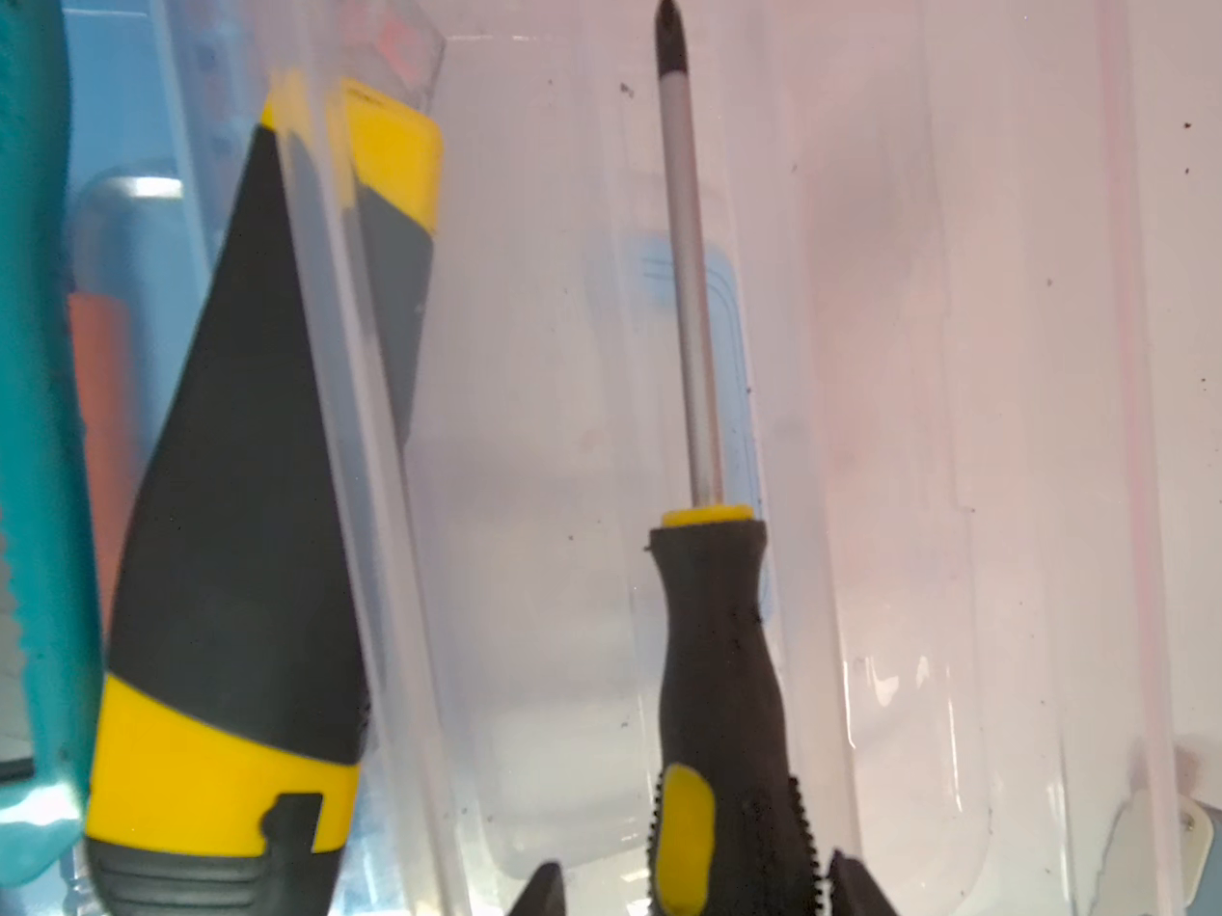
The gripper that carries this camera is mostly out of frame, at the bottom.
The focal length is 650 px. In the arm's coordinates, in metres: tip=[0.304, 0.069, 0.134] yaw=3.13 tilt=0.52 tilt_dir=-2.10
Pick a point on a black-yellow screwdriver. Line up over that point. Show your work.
Black-yellow screwdriver: at (718, 652)
Going straight down, the gripper lands at: (680, 898)
Offset right in the image: about 0.005 m
Offset up in the image: about 0.034 m
Image right, in the arm's axes = (cos(yaw), sin(yaw)) = (cos(3.13), sin(3.13)) = (-1.000, 0.012)
Image up, in the arm's axes = (-sin(yaw), cos(yaw)) = (-0.012, -1.000)
Move = offset right * image right + offset up * image up = 0.005 * (-1.000, 0.012) + 0.034 * (-0.012, -1.000) = (-0.005, -0.034) m
Goal = tip + move = (0.304, 0.069) + (-0.005, -0.034) = (0.299, 0.035) m
Distance to move = sqrt((-0.005)^2 + (-0.034)^2) = 0.034 m
Lined up before moving (within 0.02 m)? 0.034 >= 0.02, so no
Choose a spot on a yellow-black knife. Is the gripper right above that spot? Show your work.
Yellow-black knife: at (231, 573)
Going straight down, the gripper lands at: (680, 898)
Offset right in the image: about -0.067 m
Offset up in the image: about 0.043 m
Image right, in the arm's axes = (cos(yaw), sin(yaw)) = (cos(3.13), sin(3.13)) = (-1.000, 0.012)
Image up, in the arm's axes = (-sin(yaw), cos(yaw)) = (-0.012, -1.000)
Move = offset right * image right + offset up * image up = -0.067 * (-1.000, 0.012) + 0.043 * (-0.012, -1.000) = (0.066, -0.044) m
Goal = tip + move = (0.304, 0.069) + (0.066, -0.044) = (0.370, 0.025) m
Distance to move = sqrt(0.066^2 + (-0.044)^2) = 0.079 m
Lined up (within 0.02 m)? 0.079 >= 0.02, so no
